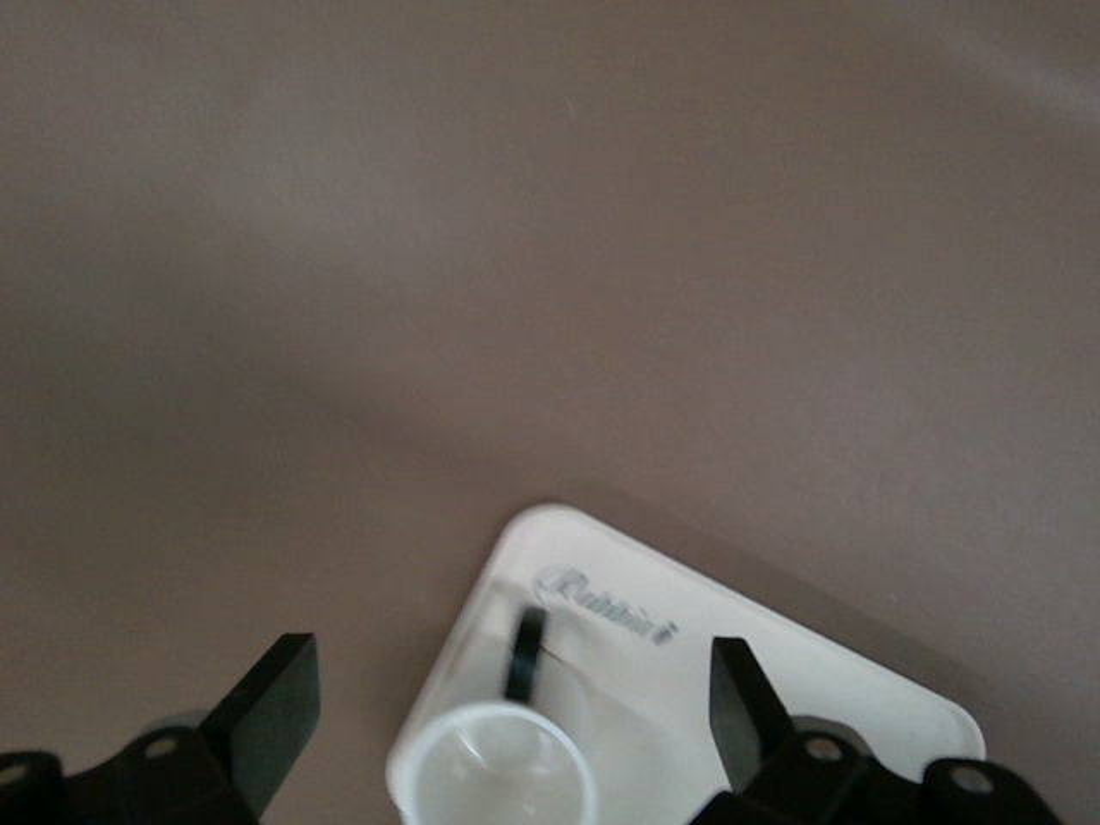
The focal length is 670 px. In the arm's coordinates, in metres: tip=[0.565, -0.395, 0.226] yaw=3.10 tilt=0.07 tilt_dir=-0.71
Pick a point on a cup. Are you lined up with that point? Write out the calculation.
Cup: at (494, 760)
Going straight down, the gripper lands at: (561, 507)
Gap right in the image ≈ -0.044 m
Gap up in the image ≈ -0.157 m
Image right, in the arm's axes = (cos(yaw), sin(yaw)) = (cos(3.10), sin(3.10)) = (-0.999, 0.042)
Image up, in the arm's axes = (-sin(yaw), cos(yaw)) = (-0.042, -0.999)
Move = gap right * image right + gap up * image up = -0.044 * (-0.999, 0.042) + (-0.157) * (-0.042, -0.999) = (0.051, 0.155) m
Target = tip + move = (0.565, -0.395) + (0.051, 0.155) = (0.616, -0.240) m
Length of the move = sqrt(0.051^2 + 0.155^2) = 0.163 m
Lined up (within 0.02 m)? 0.163 >= 0.02, so no
